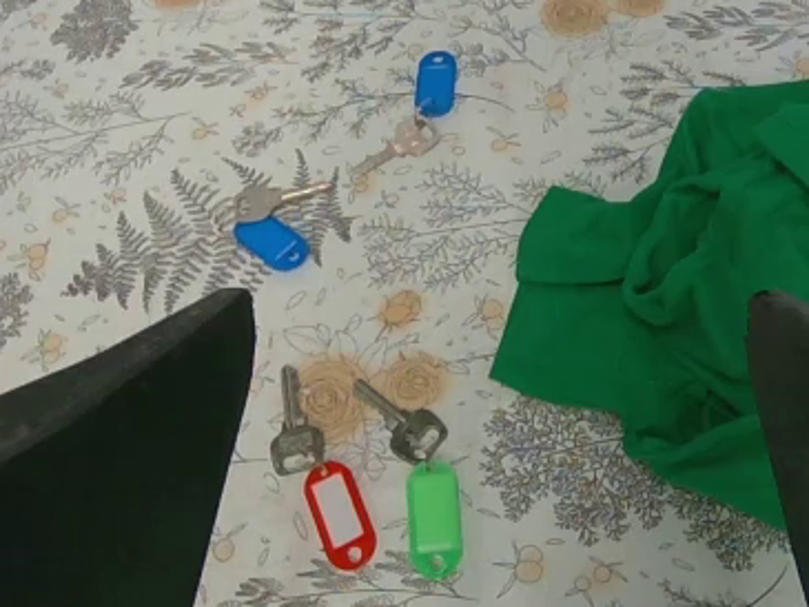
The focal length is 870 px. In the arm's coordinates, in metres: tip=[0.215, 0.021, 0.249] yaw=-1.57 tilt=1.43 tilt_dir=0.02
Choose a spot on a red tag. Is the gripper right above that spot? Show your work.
Red tag: pixel (333, 501)
Going straight down, the gripper lands at: (580, 562)
Error right in the picture ≈ -0.107 m
Error up in the picture ≈ 0.026 m
Picture right, in the arm's axes = (cos(yaw), sin(yaw)) = (cos(-1.57), sin(-1.57)) = (0.001, -1.000)
Picture up, in the arm's axes = (-sin(yaw), cos(yaw)) = (1.000, 0.001)
Move = error right * picture right + error up * picture up = -0.107 * (0.001, -1.000) + 0.026 * (1.000, 0.001) = (0.026, 0.107) m
New position = tip + move = (0.215, 0.021) + (0.026, 0.107) = (0.241, 0.128) m
Distance to move = sqrt(0.026^2 + 0.107^2) = 0.110 m
Lined up (within 0.02 m)? 0.110 >= 0.02, so no
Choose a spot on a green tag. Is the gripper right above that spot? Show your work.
Green tag: pixel (433, 486)
Going straight down, the gripper lands at: (580, 562)
Error right in the picture ≈ -0.062 m
Error up in the picture ≈ 0.031 m
Picture right, in the arm's axes = (cos(yaw), sin(yaw)) = (cos(-1.57), sin(-1.57)) = (0.001, -1.000)
Picture up, in the arm's axes = (-sin(yaw), cos(yaw)) = (1.000, 0.001)
Move = error right * picture right + error up * picture up = -0.062 * (0.001, -1.000) + 0.031 * (1.000, 0.001) = (0.031, 0.062) m
New position = tip + move = (0.215, 0.021) + (0.031, 0.062) = (0.246, 0.083) m
Distance to move = sqrt(0.031^2 + 0.062^2) = 0.069 m
Lined up (within 0.02 m)? 0.069 >= 0.02, so no
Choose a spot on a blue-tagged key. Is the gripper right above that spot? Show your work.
Blue-tagged key: pixel (437, 69)
Going straight down, the gripper lands at: (580, 562)
Error right in the picture ≈ -0.069 m
Error up in the picture ≈ 0.265 m
Picture right, in the arm's axes = (cos(yaw), sin(yaw)) = (cos(-1.57), sin(-1.57)) = (0.001, -1.000)
Picture up, in the arm's axes = (-sin(yaw), cos(yaw)) = (1.000, 0.001)
Move = error right * picture right + error up * picture up = -0.069 * (0.001, -1.000) + 0.265 * (1.000, 0.001) = (0.265, 0.069) m
New position = tip + move = (0.215, 0.021) + (0.265, 0.069) = (0.480, 0.090) m
Distance to move = sqrt(0.265^2 + 0.069^2) = 0.274 m
Lined up (within 0.02 m)? 0.274 >= 0.02, so no
